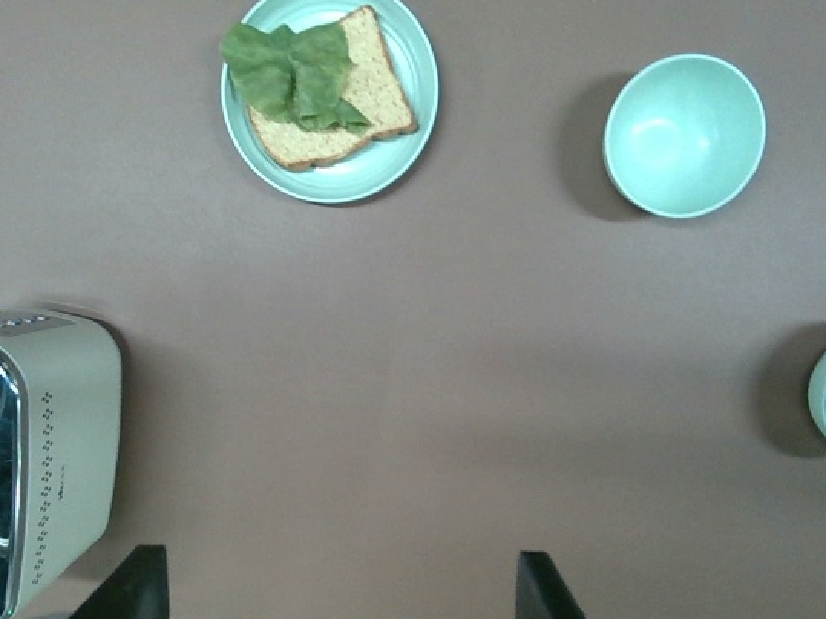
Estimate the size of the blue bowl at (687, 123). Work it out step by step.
Actual size ≈ 13.5 cm
Edge pixels: (685, 54), (685, 216)
Size in pixels = 216 - 54 = 162 px
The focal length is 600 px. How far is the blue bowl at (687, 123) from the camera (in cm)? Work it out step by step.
Distance = focal length * actual size / size in pixels = 600 * 13.5 / 162 = 50.0 cm
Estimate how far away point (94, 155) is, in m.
0.581
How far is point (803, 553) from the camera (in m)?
0.614
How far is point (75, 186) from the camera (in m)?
0.586
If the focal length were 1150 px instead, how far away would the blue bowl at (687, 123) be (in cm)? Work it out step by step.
Distance = focal length * actual size / size in pixels = 1150 * 13.5 / 162 = 95.8 cm
